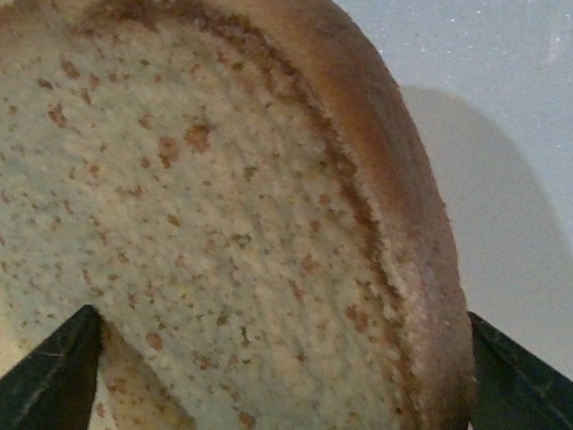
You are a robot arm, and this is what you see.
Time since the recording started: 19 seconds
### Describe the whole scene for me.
A piece of bread with a brown crust and a speckled, pale face fills most of the view. It is in front of a light grey surface, with a soft shadow to its right. Two dark gripper tips show near the bottom left and bottom right.

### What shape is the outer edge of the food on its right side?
Curved and rounded

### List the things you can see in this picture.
Bread, two dark gripper tips, a pale surface

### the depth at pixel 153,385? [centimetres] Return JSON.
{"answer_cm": 9.5}

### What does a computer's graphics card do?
It produces the images that are shown on the screen.

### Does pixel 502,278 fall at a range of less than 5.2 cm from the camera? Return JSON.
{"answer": false}

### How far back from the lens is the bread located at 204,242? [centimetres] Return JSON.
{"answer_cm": 7.9}

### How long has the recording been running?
19 seconds

